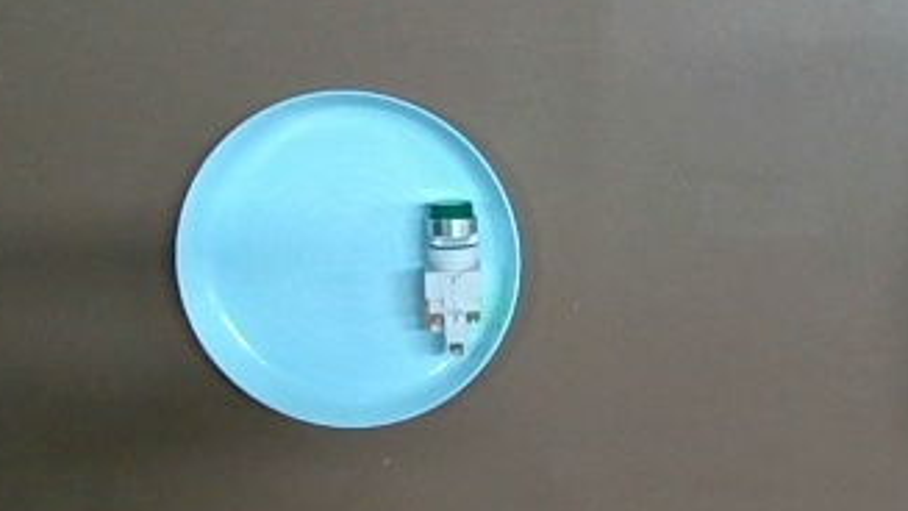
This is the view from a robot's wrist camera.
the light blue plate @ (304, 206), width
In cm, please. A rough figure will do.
19 centimeters

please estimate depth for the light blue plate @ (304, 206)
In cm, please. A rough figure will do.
59 centimeters

